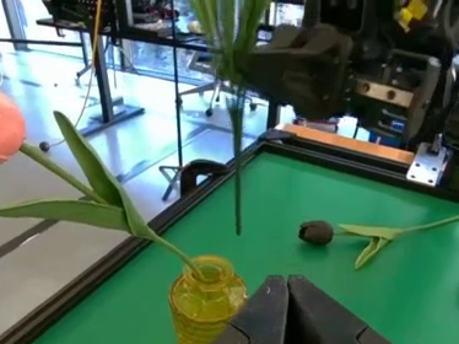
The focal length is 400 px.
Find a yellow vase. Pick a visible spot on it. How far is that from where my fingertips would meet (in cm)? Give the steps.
Where the fingertips would meet: at (286, 294), depth ~ 11.0 cm
Yellow vase: at (205, 301), depth ~ 35.7 cm
Ahead = object depth - fingertip depth = 35.7 - 11.0 = 24.7 cm
Right of the fingertips ~ -4.9 cm
Down from the fingertips ~ 4.9 cm
Total distance = sqrt(ahead**2 + right**2 + down**2) = sqrt(24.7**2 + (-4.9)**2 + 4.9**2) = 25.7 cm
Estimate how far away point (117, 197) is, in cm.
24.0
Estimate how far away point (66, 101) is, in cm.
328.5
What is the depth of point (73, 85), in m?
3.585
